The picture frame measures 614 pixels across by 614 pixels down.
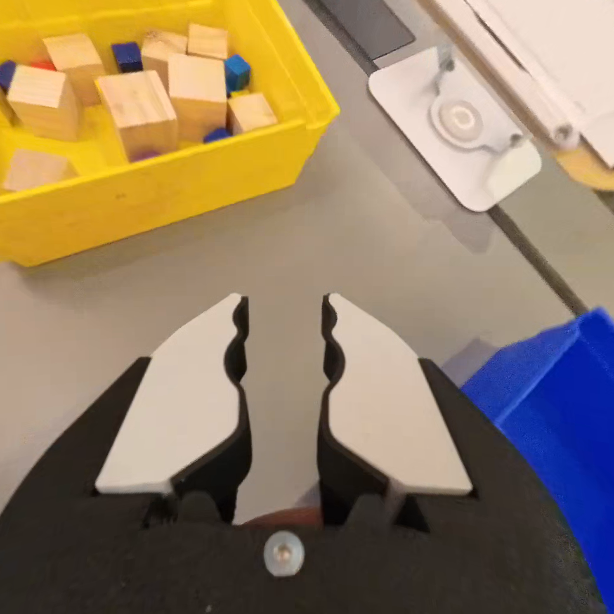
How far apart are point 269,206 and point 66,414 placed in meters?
0.264

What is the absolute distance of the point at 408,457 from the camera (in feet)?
0.221

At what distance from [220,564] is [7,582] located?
0.032 metres

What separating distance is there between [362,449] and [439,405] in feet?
0.080

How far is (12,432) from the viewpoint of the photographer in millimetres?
233

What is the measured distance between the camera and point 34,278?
26.9 cm

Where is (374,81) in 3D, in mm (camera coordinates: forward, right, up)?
(446, 82, 286)

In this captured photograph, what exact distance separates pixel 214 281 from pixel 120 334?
3.71 inches

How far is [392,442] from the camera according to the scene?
70 mm

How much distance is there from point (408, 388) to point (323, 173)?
0.347m

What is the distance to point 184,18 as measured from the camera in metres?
0.351

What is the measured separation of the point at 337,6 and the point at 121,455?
0.605 meters

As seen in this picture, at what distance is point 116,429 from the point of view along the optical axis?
0.068 m

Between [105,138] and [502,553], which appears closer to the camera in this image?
[502,553]

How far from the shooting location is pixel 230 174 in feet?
0.934

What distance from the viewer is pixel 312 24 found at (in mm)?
454

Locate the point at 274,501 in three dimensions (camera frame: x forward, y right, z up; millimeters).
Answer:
(270, -28, -164)

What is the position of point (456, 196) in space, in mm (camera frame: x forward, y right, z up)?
(423, 179, 133)

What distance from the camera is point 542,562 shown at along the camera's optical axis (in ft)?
0.173
